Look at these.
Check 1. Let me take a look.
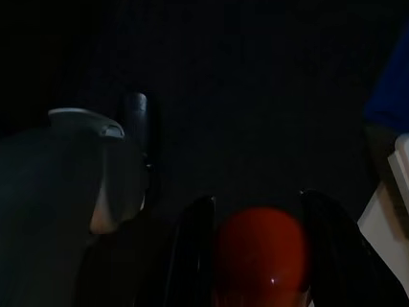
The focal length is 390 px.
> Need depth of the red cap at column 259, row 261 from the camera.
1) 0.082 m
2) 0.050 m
1)
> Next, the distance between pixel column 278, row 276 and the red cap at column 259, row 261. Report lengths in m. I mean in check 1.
0.005 m
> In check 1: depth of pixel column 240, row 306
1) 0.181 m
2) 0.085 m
2)
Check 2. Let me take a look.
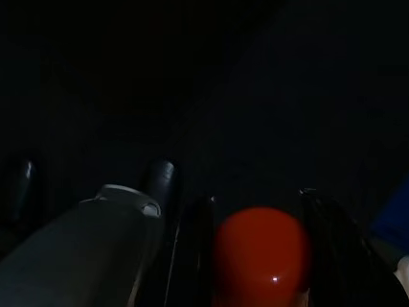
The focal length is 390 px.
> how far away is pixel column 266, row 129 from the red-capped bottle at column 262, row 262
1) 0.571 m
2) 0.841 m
1)
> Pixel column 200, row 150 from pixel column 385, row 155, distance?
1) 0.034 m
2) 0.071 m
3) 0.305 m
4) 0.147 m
3)
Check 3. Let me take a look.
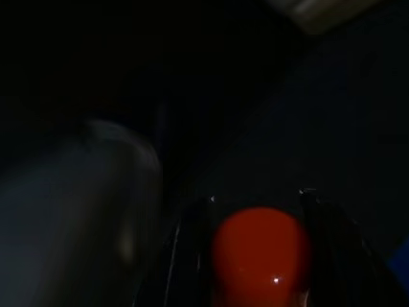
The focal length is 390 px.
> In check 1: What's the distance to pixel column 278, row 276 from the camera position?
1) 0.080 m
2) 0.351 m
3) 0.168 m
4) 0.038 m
1)
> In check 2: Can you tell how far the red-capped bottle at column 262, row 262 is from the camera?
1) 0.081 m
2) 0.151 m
1)
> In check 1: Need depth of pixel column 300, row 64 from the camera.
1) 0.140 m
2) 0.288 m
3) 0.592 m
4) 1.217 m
3)
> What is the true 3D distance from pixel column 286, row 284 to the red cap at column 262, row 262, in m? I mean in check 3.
0.006 m
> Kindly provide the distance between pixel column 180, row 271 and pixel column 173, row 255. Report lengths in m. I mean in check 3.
0.005 m
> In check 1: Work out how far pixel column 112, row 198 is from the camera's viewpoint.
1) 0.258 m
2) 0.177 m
1)
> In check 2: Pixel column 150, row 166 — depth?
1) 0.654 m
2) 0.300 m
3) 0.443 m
1)
